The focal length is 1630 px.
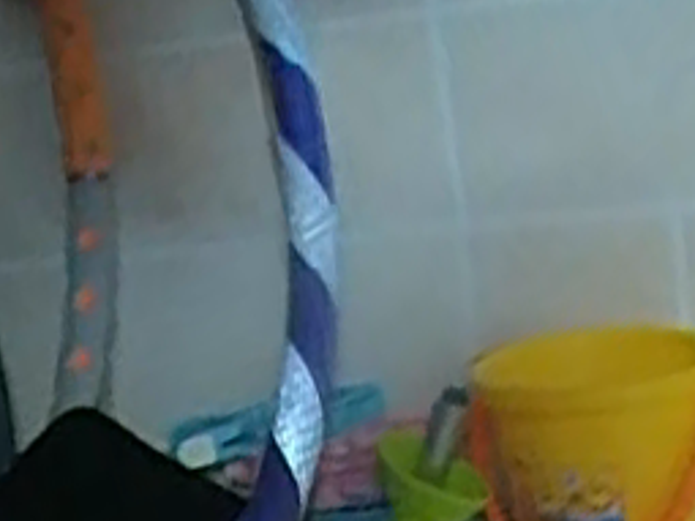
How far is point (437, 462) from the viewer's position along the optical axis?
1066mm

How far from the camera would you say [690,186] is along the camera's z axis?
1104 mm

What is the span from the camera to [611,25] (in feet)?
3.605

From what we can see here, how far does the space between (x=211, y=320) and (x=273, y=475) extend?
265 mm

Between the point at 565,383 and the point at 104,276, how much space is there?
336 millimetres

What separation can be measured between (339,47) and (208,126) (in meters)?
0.184

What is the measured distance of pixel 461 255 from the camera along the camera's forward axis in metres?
1.223

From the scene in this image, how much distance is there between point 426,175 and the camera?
118.3cm

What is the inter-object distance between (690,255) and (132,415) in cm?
42.8

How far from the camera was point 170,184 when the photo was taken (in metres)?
1.225

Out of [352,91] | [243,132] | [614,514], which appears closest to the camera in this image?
[614,514]

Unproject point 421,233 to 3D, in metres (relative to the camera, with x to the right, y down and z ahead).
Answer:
(0.053, -0.020, 1.186)

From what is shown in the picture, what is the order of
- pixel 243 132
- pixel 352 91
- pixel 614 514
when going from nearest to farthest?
pixel 614 514
pixel 352 91
pixel 243 132

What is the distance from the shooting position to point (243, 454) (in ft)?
3.866

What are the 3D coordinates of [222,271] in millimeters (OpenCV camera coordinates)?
(-98, 8, 1268)

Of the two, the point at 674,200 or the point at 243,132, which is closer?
the point at 674,200

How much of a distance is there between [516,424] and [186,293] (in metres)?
0.320

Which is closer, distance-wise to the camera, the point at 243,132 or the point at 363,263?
the point at 363,263

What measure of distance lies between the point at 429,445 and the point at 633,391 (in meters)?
0.139

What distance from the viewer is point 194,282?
4.088 ft

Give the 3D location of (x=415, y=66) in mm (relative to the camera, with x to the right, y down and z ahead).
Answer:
(47, -135, 1146)

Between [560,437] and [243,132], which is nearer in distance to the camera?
[560,437]

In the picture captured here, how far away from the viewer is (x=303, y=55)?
111.9 centimetres
